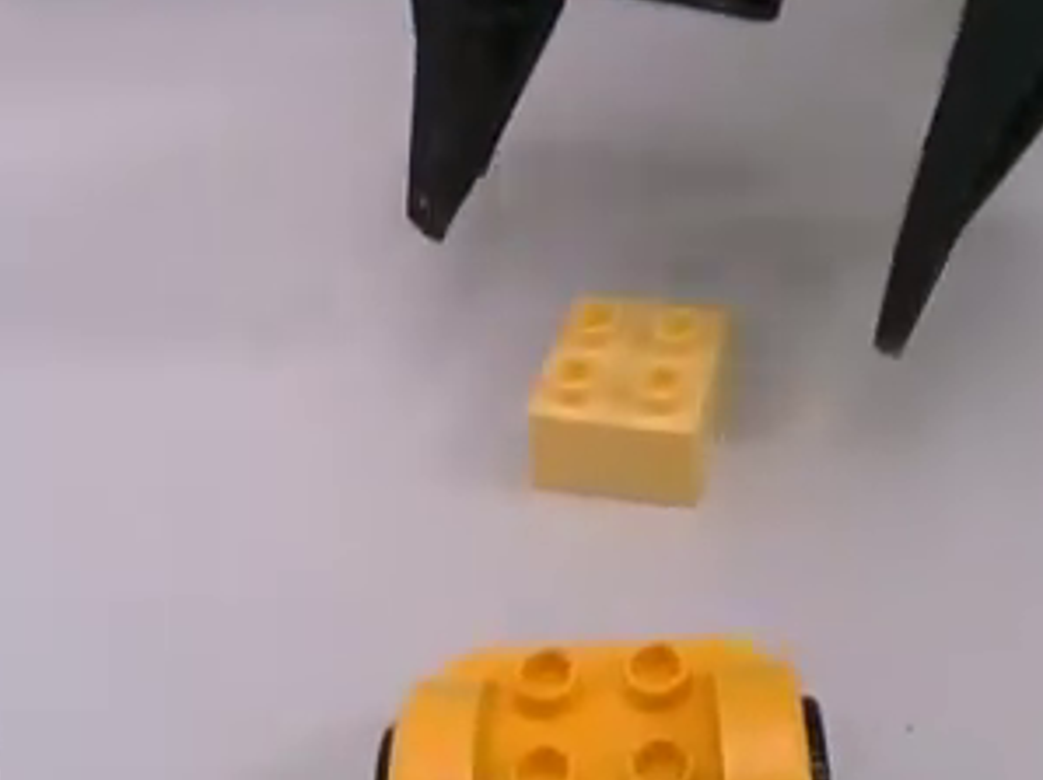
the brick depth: 25 centimetres
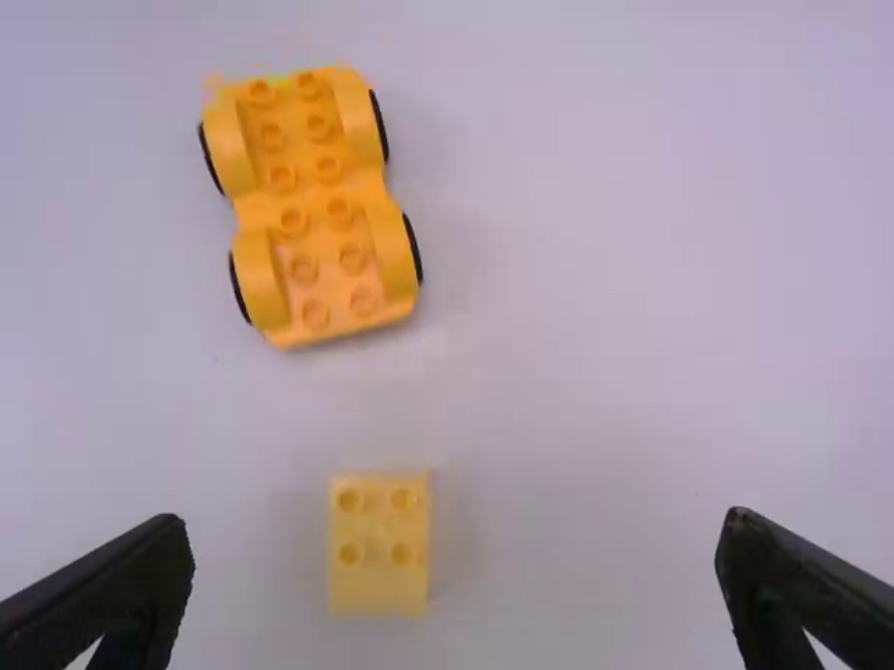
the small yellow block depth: 17 centimetres
